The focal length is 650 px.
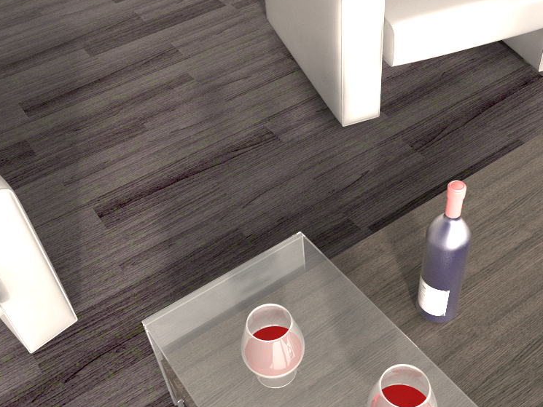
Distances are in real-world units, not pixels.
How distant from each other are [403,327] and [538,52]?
1.44 m

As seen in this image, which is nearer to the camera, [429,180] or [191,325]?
[191,325]

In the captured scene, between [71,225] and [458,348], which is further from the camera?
[71,225]

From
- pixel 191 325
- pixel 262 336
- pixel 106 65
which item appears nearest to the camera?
pixel 262 336

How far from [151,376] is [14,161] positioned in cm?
105

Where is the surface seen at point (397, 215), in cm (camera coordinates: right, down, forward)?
(38, 4, 195)

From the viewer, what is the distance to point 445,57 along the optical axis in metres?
2.53

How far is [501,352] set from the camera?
51.6 inches

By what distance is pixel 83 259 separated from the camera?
1.93 m

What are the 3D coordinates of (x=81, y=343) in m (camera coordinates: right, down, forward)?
(-0.50, 0.37, 1.72)

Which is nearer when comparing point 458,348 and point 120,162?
point 458,348

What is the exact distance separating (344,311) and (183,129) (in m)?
1.24

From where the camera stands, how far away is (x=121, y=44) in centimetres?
279

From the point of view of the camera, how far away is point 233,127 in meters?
2.32

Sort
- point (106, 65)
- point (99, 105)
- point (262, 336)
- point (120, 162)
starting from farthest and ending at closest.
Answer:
point (106, 65), point (99, 105), point (120, 162), point (262, 336)

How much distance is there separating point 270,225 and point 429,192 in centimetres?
51

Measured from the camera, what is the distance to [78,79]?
2618 mm

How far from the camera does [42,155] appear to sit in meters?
2.29

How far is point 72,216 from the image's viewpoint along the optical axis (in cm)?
206

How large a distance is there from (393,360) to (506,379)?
0.82ft

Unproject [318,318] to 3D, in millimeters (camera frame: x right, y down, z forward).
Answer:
(94, 231, 1288)

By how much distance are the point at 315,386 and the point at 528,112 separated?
1.50 meters

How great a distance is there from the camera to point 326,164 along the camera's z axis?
214 centimetres
